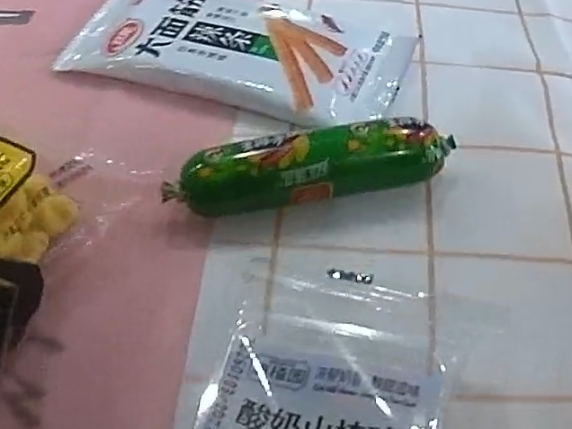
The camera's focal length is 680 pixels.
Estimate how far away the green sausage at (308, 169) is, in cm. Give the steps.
Actual size ≈ 2.2 cm
Edges: (302, 131), (314, 200)
Apparent size = sqrt((314 - 302)^2 + (200 - 131)^2) = 70 px
Distance = focal length * actual size / apparent size = 680 * 2.2 / 70 = 21.4 cm
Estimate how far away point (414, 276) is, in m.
0.205
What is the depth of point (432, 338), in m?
0.191
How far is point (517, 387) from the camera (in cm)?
18.5
